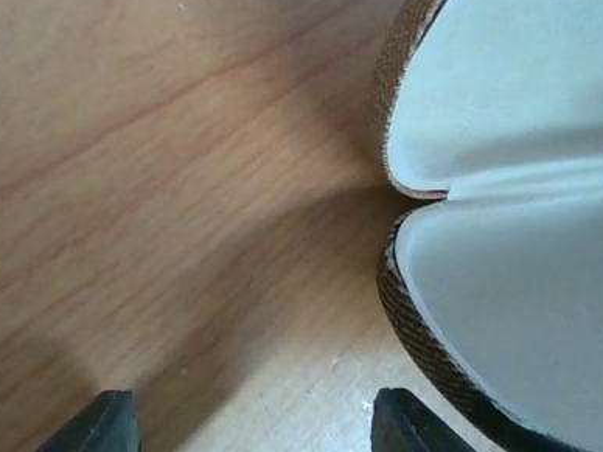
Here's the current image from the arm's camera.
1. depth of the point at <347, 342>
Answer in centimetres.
Depth: 12cm.
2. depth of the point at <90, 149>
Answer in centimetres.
Depth: 10cm.
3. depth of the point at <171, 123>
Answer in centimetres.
Depth: 10cm.
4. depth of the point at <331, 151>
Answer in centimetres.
Depth: 12cm.
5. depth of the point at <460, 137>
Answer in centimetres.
Depth: 12cm.
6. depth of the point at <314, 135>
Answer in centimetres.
Depth: 12cm.
